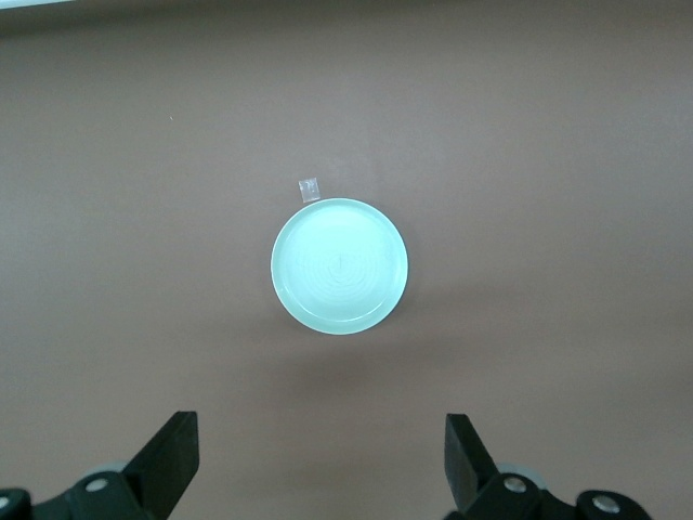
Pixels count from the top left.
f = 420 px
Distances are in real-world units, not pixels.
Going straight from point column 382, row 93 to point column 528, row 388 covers 45.8 cm.
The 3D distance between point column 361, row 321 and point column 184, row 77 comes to 40.6 cm.
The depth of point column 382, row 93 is 56.0 cm.
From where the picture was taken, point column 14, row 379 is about 59.5 cm away.
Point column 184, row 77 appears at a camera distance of 55.8 cm.
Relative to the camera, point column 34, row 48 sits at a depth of 55.5 cm.
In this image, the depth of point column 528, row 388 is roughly 59.5 cm.
